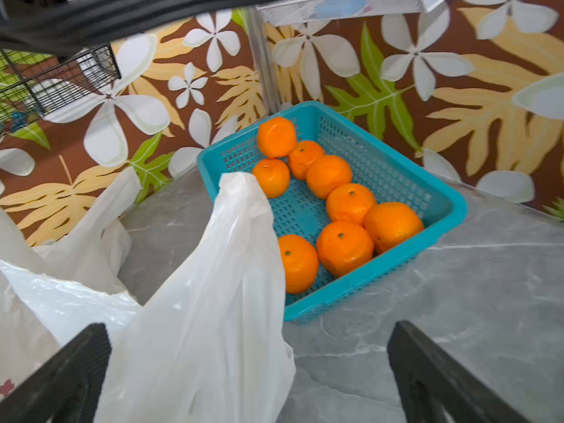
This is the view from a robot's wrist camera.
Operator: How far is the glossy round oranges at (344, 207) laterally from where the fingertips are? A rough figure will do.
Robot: About 14 centimetres to the right, I think.
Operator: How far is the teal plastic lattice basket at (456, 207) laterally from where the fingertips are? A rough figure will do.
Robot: About 23 centimetres to the right, I think.
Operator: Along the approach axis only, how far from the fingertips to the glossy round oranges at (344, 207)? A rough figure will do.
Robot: 30 centimetres ahead.
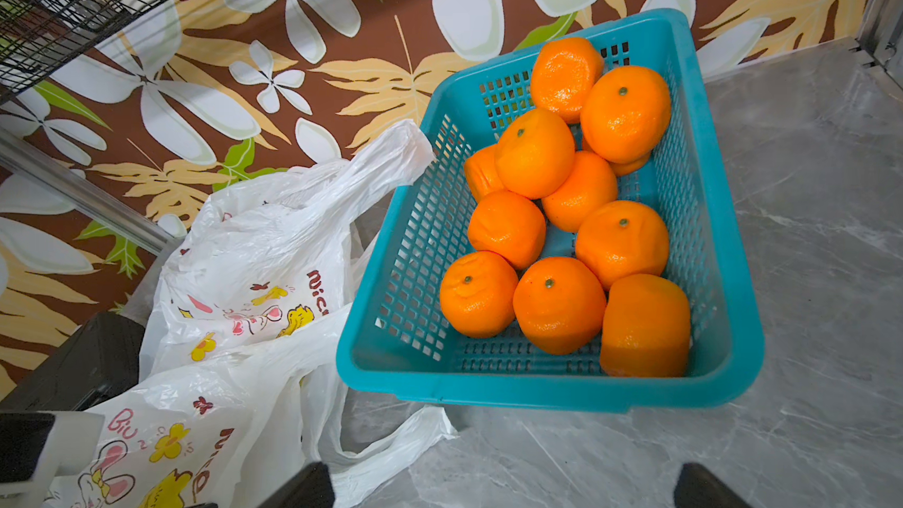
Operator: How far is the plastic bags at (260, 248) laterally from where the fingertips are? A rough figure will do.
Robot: About 25 centimetres to the left, I think.
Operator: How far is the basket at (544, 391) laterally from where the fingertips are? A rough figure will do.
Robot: About 2 centimetres to the right, I think.
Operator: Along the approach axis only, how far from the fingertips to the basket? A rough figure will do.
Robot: 9 centimetres ahead.
